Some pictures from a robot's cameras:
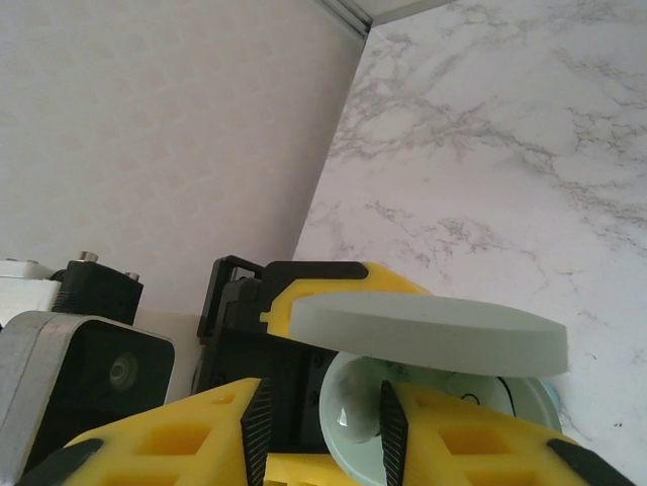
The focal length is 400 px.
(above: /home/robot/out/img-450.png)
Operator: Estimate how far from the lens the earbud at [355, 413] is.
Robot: 102 mm
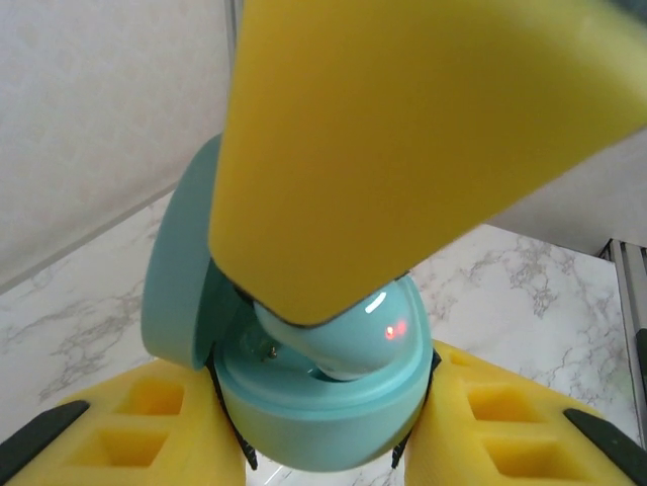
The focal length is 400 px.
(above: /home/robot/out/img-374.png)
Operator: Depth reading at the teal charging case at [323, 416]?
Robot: 56 mm
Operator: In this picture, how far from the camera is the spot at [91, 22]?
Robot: 508 mm
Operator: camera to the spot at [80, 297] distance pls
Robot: 487 mm
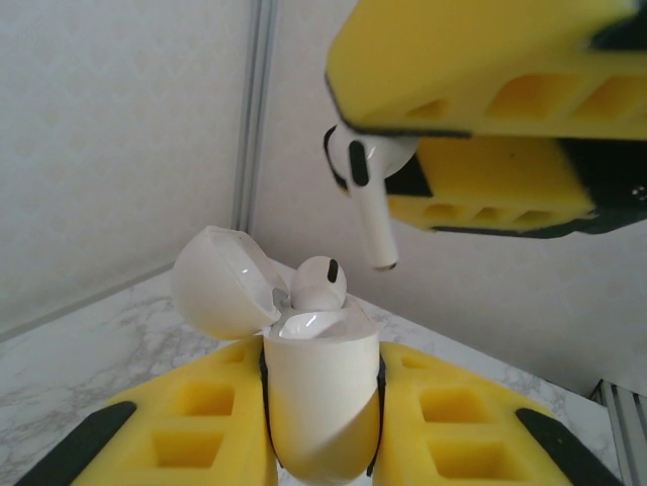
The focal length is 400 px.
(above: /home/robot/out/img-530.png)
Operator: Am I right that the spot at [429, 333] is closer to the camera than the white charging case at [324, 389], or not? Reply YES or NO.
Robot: NO
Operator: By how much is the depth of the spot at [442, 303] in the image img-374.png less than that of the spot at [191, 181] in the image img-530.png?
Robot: 211 mm
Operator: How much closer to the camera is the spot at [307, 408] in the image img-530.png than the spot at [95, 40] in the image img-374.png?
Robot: 455 mm
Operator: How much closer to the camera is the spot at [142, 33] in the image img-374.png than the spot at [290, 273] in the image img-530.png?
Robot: 186 mm
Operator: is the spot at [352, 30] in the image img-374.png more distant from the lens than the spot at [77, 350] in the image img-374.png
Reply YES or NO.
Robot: NO
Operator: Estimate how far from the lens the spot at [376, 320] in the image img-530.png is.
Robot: 675 mm
